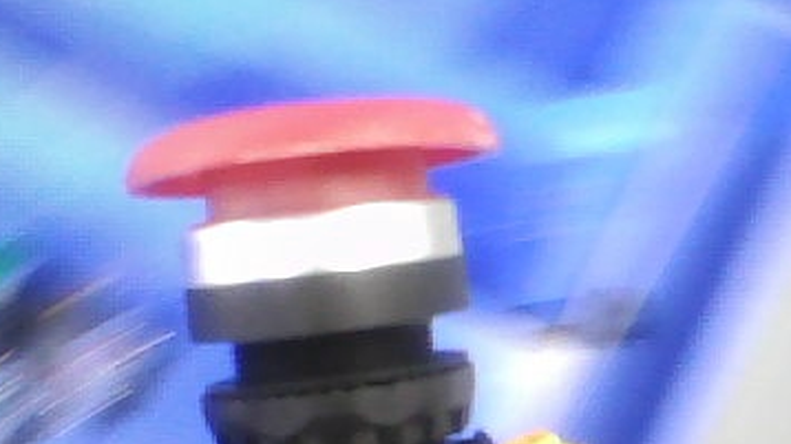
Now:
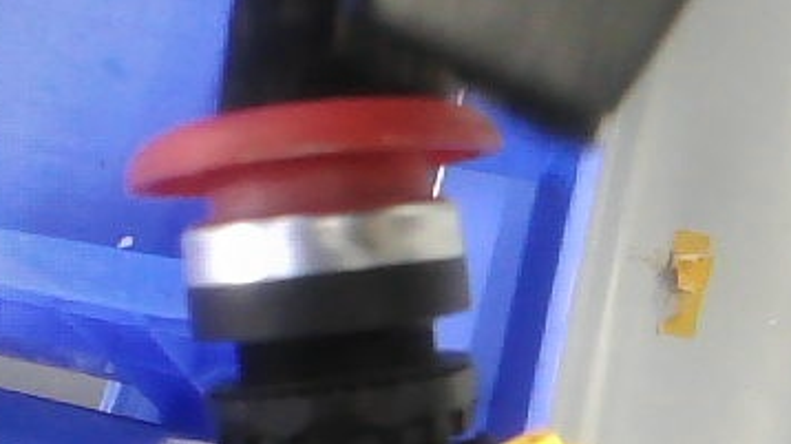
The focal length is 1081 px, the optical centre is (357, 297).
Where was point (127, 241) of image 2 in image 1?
hidden
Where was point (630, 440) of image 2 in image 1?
[768, 412]
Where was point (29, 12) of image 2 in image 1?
out of view
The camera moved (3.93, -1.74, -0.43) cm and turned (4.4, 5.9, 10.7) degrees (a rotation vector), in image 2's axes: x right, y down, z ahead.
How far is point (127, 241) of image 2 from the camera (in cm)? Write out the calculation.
Same point in image 1: hidden, so can't triangulate
Estimated depth ≈ 44.2 cm
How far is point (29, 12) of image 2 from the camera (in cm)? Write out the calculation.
Same point in image 1: out of view, so can't triangulate
Estimated depth ≈ 49.0 cm
